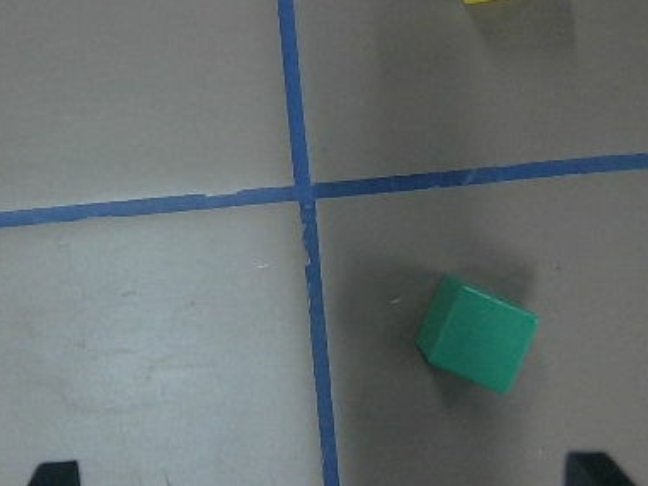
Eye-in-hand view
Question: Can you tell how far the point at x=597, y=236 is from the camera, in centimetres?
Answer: 51 centimetres.

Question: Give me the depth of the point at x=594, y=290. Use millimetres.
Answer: 515 millimetres.

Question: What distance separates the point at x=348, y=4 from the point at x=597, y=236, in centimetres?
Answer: 21 centimetres.

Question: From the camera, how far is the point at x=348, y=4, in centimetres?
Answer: 49 centimetres.

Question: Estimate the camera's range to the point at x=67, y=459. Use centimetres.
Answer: 51 centimetres.

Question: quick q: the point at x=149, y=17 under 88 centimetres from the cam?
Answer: Yes.

